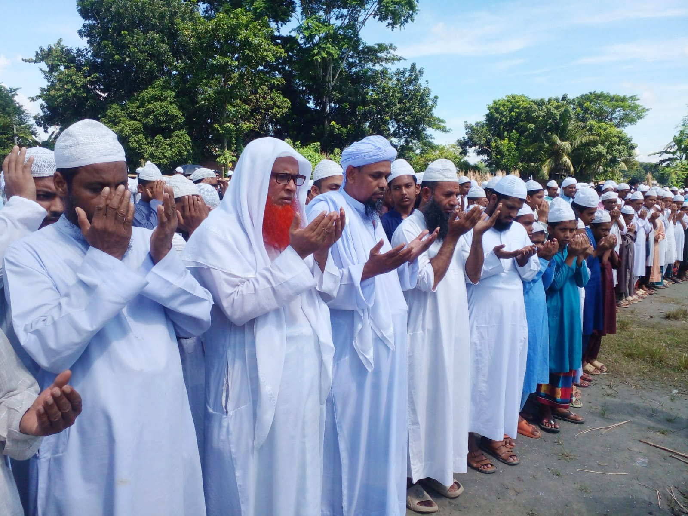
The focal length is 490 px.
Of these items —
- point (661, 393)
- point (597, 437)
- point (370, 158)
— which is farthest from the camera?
point (661, 393)

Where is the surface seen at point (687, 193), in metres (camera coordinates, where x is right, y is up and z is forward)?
(11.62, 2.19, 16.41)

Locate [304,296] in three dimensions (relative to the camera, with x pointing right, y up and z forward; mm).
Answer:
(-197, -191, 2410)

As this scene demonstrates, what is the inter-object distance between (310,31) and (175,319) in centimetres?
2402

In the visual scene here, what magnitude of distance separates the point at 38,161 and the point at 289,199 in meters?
1.38

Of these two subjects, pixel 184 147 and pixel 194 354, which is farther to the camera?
pixel 184 147

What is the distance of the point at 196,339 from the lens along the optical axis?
2.39 metres

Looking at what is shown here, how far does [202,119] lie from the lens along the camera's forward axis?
22.6m

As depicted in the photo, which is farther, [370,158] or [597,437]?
[597,437]

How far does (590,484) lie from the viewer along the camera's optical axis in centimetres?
374

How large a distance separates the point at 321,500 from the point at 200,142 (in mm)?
22587

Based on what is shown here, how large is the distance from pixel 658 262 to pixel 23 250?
12804 millimetres

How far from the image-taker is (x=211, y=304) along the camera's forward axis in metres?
2.01

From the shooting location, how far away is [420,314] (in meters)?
3.45

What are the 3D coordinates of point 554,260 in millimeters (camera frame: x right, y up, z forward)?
(2018, -27, 4664)

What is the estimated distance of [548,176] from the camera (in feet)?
86.4

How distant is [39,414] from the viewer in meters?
1.43

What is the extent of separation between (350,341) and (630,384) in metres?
4.63

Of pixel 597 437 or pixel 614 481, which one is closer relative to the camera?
pixel 614 481

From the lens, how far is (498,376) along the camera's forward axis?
3871 millimetres

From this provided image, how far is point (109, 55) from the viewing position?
23.8m

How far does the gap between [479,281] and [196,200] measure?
2.31m

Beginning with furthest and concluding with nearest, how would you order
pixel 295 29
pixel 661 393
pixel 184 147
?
pixel 295 29, pixel 184 147, pixel 661 393
